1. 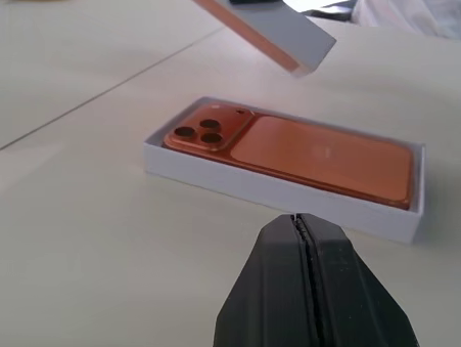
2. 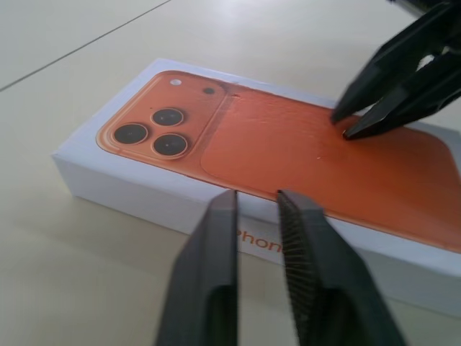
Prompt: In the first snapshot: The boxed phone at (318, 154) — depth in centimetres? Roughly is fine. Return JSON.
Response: {"result_cm": 26}

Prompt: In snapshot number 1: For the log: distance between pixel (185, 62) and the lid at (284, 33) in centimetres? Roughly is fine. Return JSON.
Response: {"result_cm": 22}

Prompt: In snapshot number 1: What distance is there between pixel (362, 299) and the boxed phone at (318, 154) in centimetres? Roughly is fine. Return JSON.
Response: {"result_cm": 21}

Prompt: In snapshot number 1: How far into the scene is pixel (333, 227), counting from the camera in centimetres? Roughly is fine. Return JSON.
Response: {"result_cm": 8}

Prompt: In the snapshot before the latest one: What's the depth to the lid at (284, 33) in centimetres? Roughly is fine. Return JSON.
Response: {"result_cm": 28}

